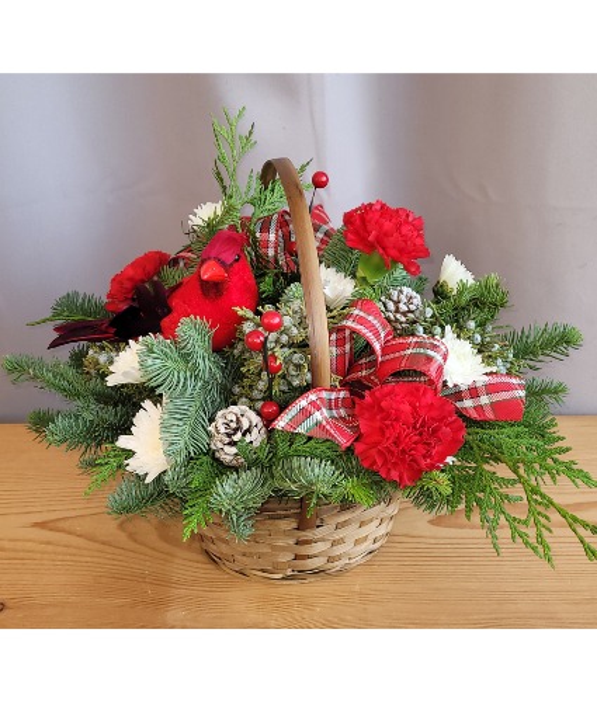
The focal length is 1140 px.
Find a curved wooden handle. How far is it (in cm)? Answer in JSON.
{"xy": [306, 268], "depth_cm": 72.2}
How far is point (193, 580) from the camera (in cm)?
85.5
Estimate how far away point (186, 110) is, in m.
1.013
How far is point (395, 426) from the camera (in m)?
0.724
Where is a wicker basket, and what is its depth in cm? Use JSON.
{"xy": [291, 521], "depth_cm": 78.3}
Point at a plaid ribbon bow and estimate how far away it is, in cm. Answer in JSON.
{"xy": [392, 368], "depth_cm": 77.9}
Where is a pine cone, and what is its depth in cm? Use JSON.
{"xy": [235, 433], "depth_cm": 74.3}
